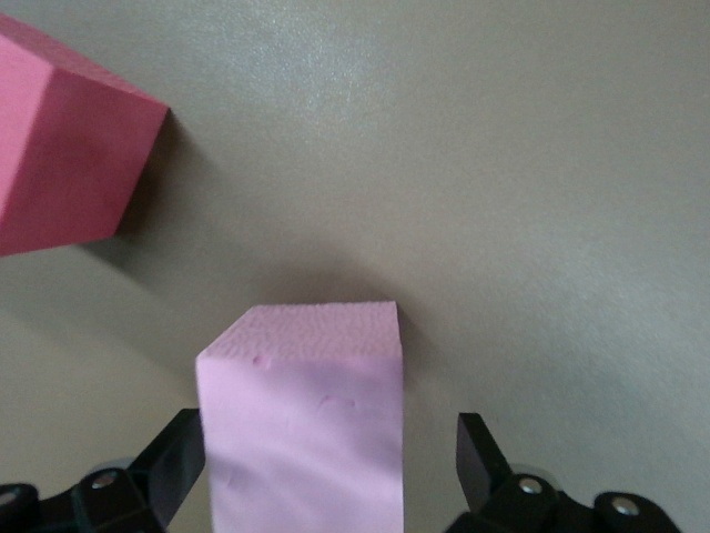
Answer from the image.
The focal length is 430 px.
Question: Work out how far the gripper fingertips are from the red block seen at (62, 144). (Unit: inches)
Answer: Measured from the fingertips, the red block seen at (62, 144) is 5.2 inches away.

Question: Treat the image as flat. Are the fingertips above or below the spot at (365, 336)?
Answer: The fingertips appear below the spot at (365, 336) in the image.

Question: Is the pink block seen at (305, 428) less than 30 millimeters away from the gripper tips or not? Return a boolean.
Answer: False

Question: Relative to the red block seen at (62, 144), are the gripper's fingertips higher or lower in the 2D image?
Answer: In the 2D image, the gripper's fingertips appear lower than the red block seen at (62, 144).

